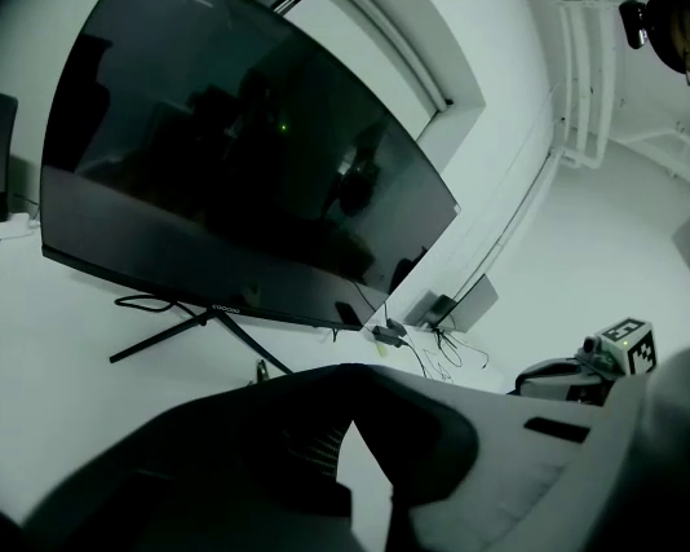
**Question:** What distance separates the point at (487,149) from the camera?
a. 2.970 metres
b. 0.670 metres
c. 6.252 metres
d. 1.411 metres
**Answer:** b. 0.670 metres

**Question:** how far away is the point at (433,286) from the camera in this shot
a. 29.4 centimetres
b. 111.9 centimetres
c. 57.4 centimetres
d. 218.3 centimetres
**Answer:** b. 111.9 centimetres

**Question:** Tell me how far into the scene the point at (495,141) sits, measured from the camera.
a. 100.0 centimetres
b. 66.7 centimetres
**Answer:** b. 66.7 centimetres

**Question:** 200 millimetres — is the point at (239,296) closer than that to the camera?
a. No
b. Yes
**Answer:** a. No

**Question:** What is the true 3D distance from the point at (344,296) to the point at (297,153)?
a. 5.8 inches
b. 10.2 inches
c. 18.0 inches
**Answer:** b. 10.2 inches

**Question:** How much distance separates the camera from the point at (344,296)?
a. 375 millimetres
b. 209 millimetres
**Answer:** a. 375 millimetres

